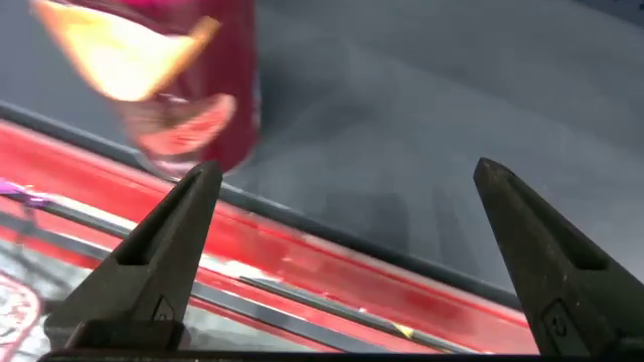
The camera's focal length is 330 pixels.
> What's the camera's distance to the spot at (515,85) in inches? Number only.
10.4
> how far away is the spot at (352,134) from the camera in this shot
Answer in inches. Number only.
8.3
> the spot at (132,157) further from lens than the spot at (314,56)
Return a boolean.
False
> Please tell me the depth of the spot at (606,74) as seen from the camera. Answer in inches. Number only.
11.5
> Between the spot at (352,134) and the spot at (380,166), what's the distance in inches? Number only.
1.1
